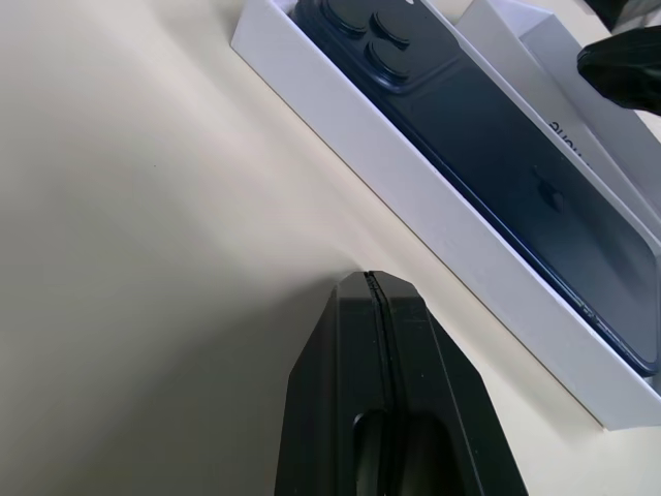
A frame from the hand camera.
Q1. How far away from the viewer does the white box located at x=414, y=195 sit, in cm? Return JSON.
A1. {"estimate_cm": 11}

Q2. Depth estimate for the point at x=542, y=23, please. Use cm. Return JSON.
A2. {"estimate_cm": 21}

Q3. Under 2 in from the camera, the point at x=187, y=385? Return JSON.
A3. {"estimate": false}

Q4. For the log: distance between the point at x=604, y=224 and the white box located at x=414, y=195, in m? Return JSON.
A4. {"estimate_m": 0.08}

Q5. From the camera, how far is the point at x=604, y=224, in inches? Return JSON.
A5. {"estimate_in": 6}

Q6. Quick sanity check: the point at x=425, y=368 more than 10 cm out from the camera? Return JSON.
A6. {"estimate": false}

